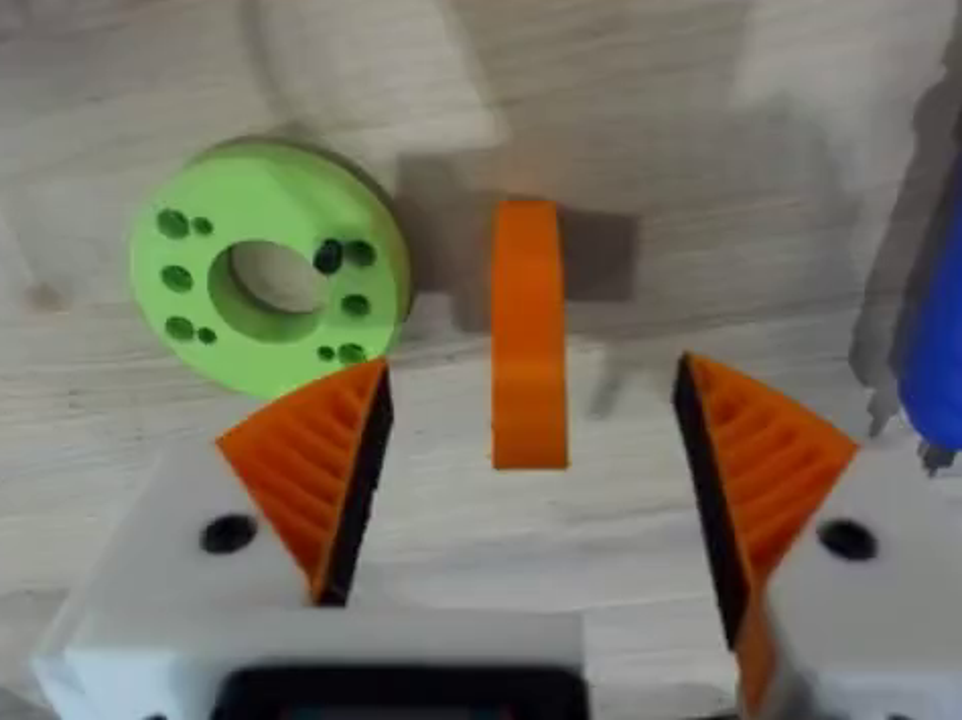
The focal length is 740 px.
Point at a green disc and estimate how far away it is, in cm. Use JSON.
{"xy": [260, 191], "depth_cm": 22.3}
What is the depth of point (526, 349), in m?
0.193
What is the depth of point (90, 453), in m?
0.303
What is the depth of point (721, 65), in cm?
22.3
